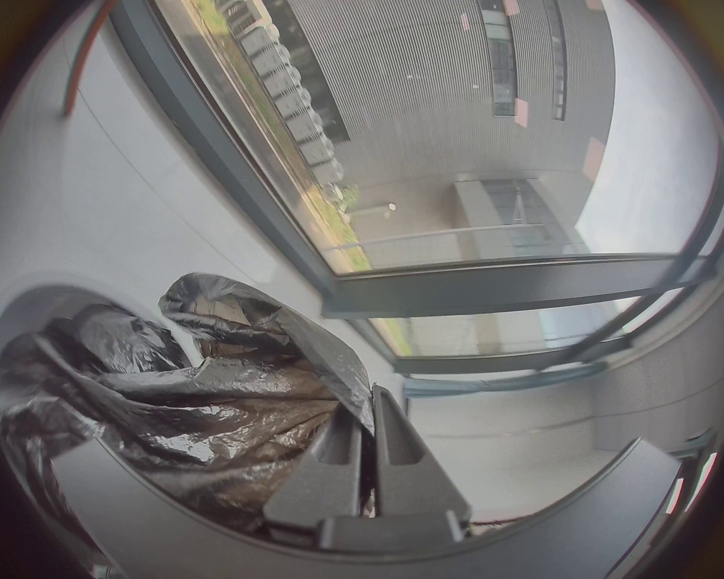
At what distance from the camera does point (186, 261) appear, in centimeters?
30.6 cm
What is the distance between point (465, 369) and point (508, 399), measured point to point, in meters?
1.269 m
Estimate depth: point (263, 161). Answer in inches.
15.8 in
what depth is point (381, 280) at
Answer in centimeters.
75.5 cm
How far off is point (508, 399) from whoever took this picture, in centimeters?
208.4 cm
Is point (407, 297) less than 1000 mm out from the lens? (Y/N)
Y
